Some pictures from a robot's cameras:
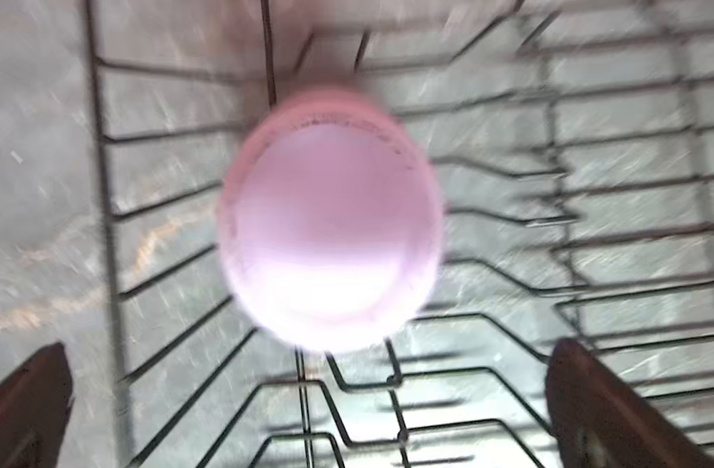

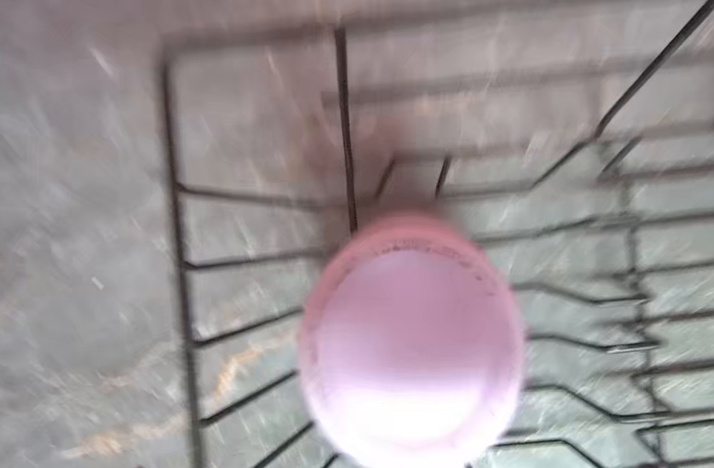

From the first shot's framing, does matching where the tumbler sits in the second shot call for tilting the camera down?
No.
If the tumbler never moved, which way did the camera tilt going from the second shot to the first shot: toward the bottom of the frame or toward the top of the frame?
Toward the bottom of the frame.
